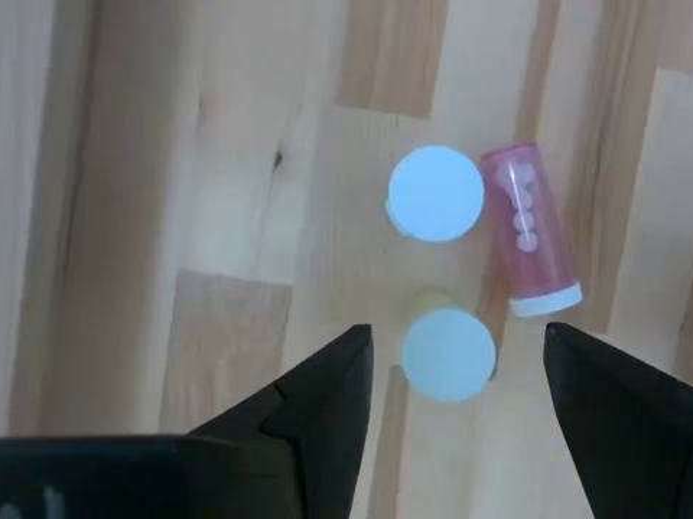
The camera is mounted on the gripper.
Would a 10 centimetres advance of the TCP along its approach vector fall short of the toppled pink bottle located at 530,238?
A. No B. Yes

A

For alignment with the upright yellow bottle located at 448,353, how should the TCP move sideways and vertically in the tool frame?

left: 0.1 centimetres / down: 1.2 centimetres

How far ahead, along the approach direction, is the upright yellow bottle located at 448,353 from the gripper fingers?
A. 3.0 centimetres B. 1.6 centimetres

B

what correction lines the end effector up with the toppled pink bottle located at 530,238? horizontal and vertical
A. right: 3.4 centimetres / up: 0.3 centimetres B. left: 3.4 centimetres / up: 0.3 centimetres

A

